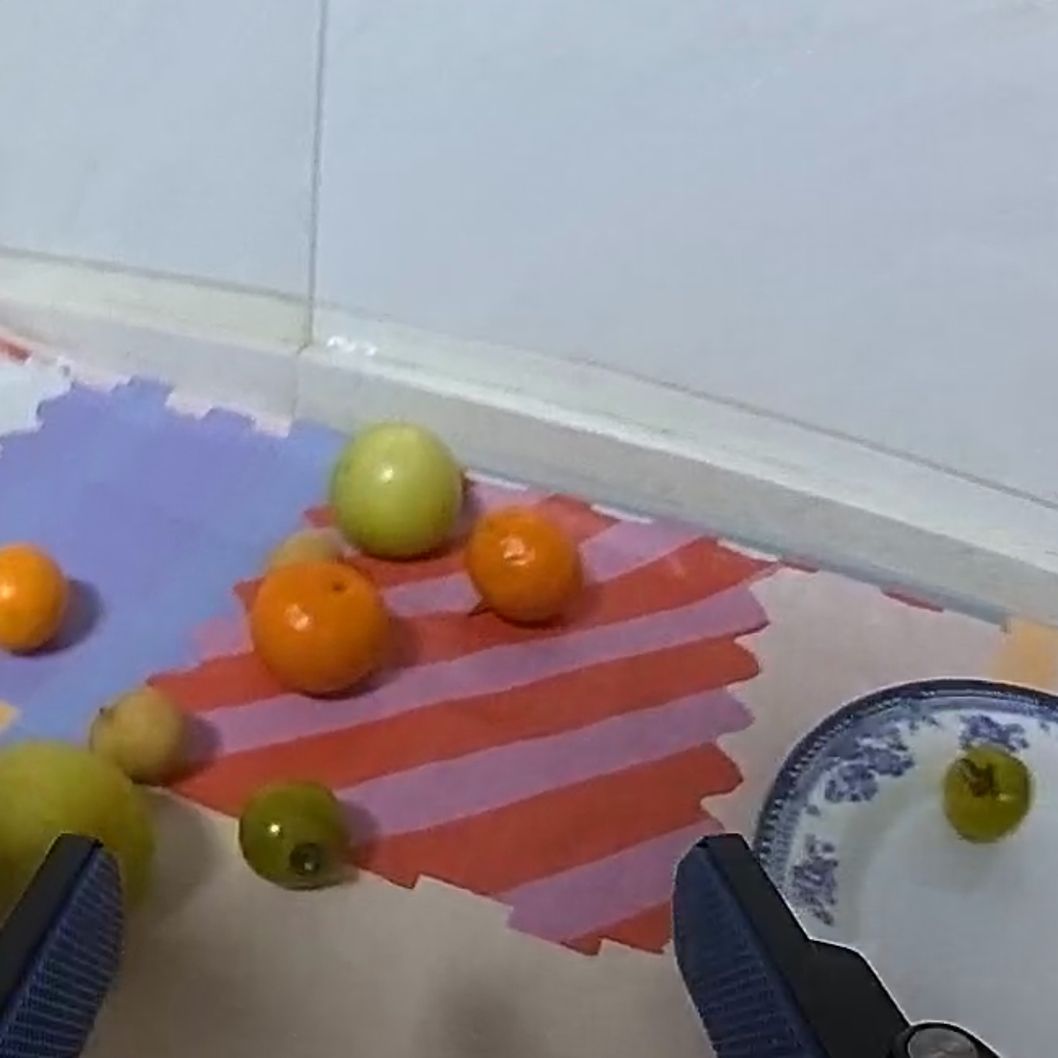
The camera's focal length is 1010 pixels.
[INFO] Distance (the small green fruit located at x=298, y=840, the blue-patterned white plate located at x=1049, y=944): 8.6 in
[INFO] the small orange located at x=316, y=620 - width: 1.6 in
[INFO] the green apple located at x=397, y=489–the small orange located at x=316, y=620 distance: 3.0 in
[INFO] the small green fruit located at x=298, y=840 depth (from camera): 9.3 in
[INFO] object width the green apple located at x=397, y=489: 1.9 in
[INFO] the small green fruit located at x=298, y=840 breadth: 1.1 in
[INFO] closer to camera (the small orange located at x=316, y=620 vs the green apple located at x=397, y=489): the small orange
